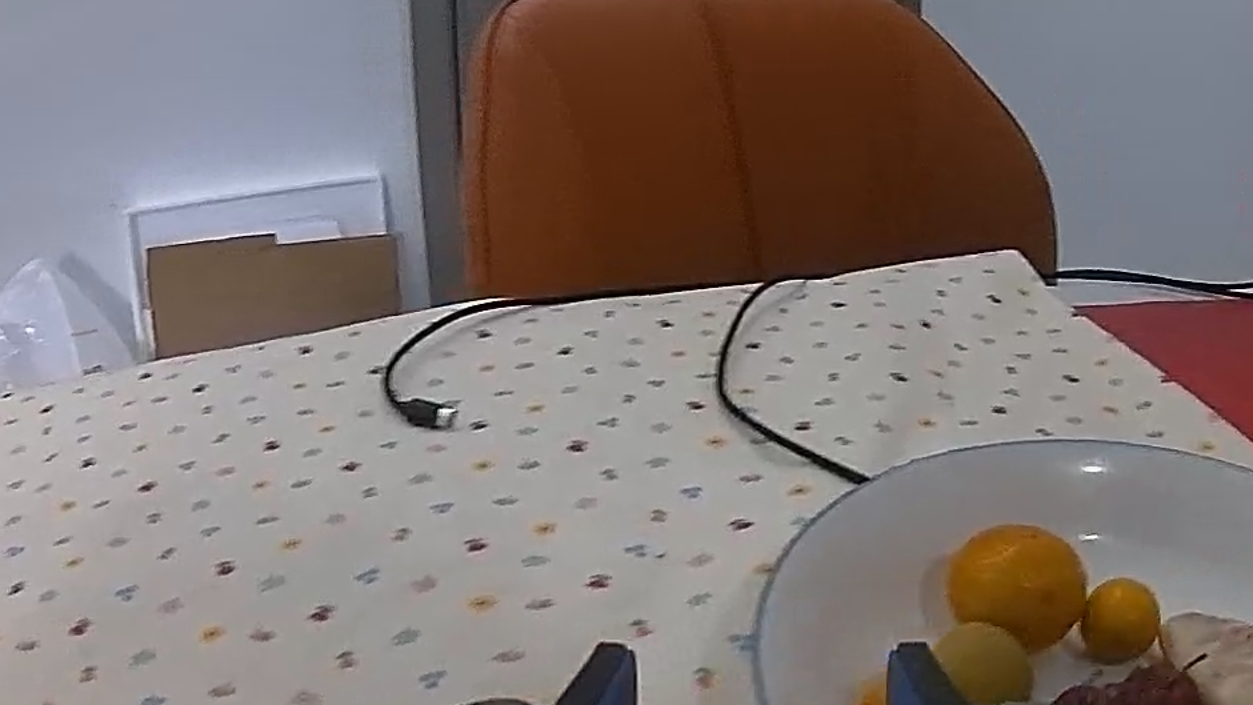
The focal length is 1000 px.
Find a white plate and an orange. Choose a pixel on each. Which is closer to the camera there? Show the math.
White plate: pixel (1217, 537), depth ≈ 29.2 cm
Orange: pixel (1017, 579), depth ≈ 25.6 cm
Compare the depths: 25.6 < 29.2
Answer: orange
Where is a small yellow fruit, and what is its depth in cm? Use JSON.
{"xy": [1121, 621], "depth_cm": 26.1}
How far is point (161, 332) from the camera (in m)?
1.45
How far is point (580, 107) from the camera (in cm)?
58.1
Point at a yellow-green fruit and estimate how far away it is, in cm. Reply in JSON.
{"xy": [980, 657], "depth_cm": 23.8}
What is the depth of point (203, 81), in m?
1.37
